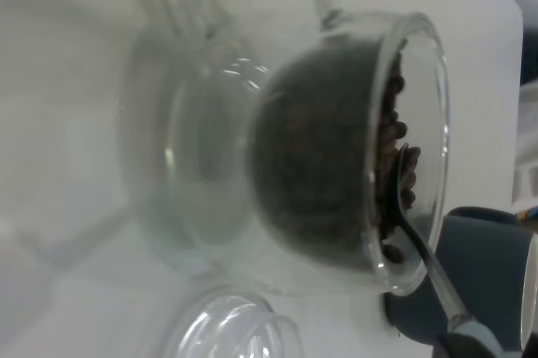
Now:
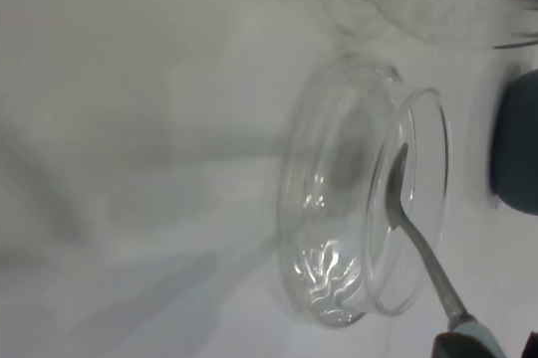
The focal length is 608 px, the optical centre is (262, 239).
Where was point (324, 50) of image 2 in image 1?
[179, 294]
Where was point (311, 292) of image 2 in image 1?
out of view
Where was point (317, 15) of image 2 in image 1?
[169, 273]
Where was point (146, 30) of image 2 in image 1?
[0, 355]
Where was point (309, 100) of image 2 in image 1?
[167, 338]
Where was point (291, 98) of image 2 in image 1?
[148, 343]
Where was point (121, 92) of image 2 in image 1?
out of view
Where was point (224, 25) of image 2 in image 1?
[75, 319]
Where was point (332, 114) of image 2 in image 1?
[193, 339]
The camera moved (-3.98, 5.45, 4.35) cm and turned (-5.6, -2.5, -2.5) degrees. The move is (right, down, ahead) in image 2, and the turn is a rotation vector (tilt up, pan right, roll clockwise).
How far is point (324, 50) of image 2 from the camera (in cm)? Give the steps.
Same point in image 1: (179, 294)
Lens distortion: small
Without the rotation = (179, 294) rotated by (5.6, 2.5, 2.5) degrees = (205, 231)
Disparity in y = 231 − 50 = 181 px
Pixels from centre = 231 − 239 = -8 px
Depth = (focal length × move down − pixels from centre × move ahead) ÷ disparity = (608 × 5.45 − (-8) × 4.35) ÷ 181 = (3313.6 − (-34.8)) ÷ 181 = 3348.4 ÷ 181 = 18.5 cm
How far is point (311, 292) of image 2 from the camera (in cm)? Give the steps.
Same point in image 1: out of view, so can't triangulate
Depth by eye ≈ 21.0 cm
